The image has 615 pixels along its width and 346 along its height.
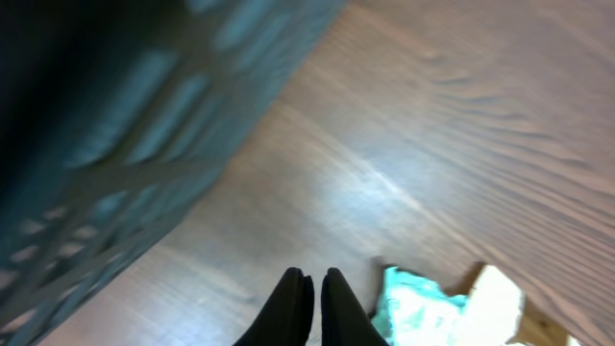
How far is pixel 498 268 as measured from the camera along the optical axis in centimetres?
29.6

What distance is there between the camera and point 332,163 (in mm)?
289

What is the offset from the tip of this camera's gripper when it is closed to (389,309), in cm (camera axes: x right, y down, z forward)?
(6.8, 7.8, 16.0)

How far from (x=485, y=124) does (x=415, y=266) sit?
0.491ft

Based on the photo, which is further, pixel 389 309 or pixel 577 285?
pixel 577 285

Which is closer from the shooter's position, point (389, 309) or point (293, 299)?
point (293, 299)

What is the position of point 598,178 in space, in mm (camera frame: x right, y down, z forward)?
(278, 4, 296)

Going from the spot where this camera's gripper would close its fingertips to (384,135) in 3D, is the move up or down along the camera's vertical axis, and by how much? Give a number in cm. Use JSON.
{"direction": "up", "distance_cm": 6.9}

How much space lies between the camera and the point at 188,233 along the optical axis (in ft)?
0.940

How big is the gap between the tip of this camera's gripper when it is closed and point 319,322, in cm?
22.1

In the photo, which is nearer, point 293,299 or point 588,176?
point 293,299

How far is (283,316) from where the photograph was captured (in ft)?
0.209

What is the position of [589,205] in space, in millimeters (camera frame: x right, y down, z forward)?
(270, 30, 297)

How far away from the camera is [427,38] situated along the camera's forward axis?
289 mm

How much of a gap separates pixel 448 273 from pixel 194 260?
9.38 inches

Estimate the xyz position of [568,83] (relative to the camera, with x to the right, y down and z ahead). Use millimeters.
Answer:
(247, -86, 294)

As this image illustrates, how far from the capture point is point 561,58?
11.54 inches

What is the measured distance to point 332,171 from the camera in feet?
0.949

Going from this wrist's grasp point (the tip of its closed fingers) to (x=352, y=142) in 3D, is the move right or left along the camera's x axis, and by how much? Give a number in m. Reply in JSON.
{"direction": "right", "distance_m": 0.041}

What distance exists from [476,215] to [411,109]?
118 mm

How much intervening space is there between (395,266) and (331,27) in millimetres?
230

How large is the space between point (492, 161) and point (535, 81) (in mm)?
87

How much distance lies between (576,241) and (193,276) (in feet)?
1.198

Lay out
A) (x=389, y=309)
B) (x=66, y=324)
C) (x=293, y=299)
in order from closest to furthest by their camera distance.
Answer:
(x=293, y=299) → (x=389, y=309) → (x=66, y=324)

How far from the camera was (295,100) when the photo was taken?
287 mm

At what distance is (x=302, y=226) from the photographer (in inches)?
11.40

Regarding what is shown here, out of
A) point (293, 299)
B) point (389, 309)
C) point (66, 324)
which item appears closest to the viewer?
point (293, 299)
